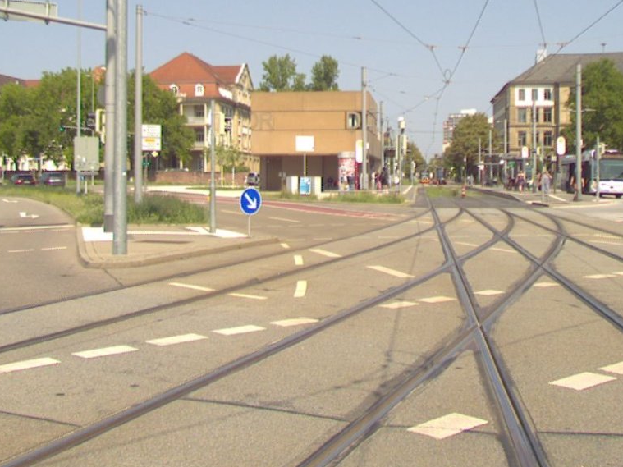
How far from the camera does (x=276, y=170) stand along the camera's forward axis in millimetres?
66188

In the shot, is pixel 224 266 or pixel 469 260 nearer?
pixel 224 266

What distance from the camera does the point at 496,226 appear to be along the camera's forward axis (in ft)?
95.9

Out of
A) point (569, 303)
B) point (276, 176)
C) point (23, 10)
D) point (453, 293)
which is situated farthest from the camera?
point (276, 176)

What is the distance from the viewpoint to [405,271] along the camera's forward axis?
1411 cm

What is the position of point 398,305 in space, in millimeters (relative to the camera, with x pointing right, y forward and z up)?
(1061, 10119, -848)

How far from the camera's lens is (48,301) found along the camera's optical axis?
10781 millimetres

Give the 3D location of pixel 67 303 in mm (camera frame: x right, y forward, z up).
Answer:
(-3170, 10692, -870)

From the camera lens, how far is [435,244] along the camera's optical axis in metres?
20.4

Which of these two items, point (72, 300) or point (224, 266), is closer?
point (72, 300)

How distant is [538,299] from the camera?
10626mm

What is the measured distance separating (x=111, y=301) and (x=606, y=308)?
6.17m

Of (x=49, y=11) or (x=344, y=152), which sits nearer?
(x=49, y=11)

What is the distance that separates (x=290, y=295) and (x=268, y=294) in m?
0.43

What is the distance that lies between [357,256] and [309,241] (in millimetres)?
5037

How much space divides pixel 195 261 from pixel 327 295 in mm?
4760

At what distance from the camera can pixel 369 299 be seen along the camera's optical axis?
1083cm

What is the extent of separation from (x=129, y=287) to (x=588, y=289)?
6.62 m

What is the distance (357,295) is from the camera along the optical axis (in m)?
11.1

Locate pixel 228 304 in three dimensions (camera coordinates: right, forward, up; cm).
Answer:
(-105, 1050, -86)

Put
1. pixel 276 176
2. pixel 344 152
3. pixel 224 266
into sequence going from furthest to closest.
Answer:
pixel 276 176 → pixel 344 152 → pixel 224 266

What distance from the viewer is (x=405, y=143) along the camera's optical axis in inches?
1856

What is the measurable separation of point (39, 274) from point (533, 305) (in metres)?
8.50
